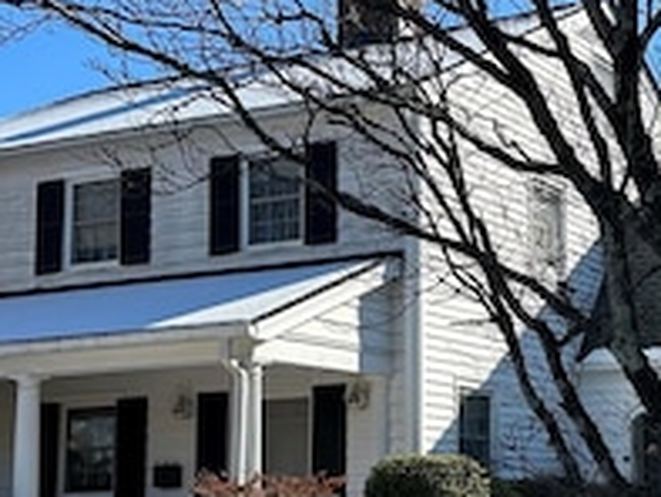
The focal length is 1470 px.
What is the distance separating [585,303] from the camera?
20.3m

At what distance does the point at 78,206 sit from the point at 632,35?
17208mm

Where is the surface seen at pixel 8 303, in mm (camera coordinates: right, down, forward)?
(-4380, 787, 21047)

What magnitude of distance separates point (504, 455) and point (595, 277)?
3281mm

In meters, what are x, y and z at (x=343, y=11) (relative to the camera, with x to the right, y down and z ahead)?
(0.07, -0.97, 6.15)

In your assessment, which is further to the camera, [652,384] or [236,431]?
[236,431]

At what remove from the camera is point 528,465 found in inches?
750

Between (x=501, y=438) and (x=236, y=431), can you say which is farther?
(x=501, y=438)

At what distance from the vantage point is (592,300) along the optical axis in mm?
20707

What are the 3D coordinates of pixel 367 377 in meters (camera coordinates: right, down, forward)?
(0.47, 1.62, 18.43)

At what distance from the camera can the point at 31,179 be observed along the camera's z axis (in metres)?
21.6

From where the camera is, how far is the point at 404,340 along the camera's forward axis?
60.4ft

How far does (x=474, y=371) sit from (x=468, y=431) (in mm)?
813

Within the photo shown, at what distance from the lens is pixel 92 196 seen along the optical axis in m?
21.3

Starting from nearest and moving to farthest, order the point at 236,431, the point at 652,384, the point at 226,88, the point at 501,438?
the point at 652,384
the point at 226,88
the point at 236,431
the point at 501,438

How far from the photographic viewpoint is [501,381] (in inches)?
785

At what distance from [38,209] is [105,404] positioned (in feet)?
9.87

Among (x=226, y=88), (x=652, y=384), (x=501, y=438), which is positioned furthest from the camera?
(x=501, y=438)

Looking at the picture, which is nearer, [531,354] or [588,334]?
[588,334]

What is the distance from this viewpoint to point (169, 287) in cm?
1952

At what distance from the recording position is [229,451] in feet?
59.1

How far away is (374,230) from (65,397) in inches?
202

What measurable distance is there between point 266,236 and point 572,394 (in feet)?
49.6
